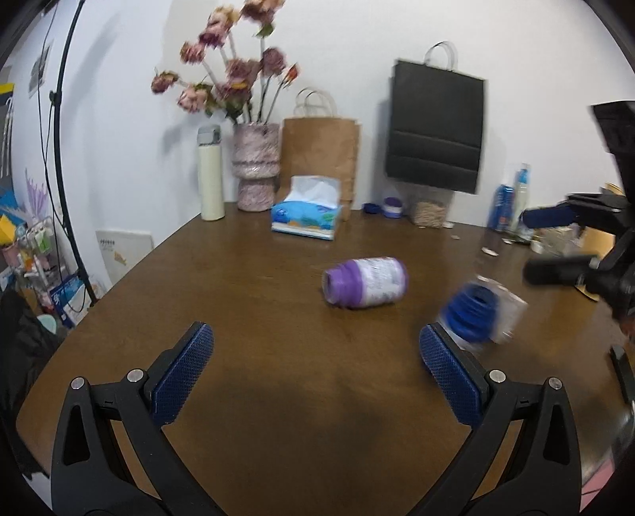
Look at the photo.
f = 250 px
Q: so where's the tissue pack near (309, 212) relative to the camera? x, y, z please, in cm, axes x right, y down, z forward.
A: (-1.2, -8.2, 49.4)
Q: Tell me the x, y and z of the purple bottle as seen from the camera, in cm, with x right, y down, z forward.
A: (6.4, 3.5, 28.6)
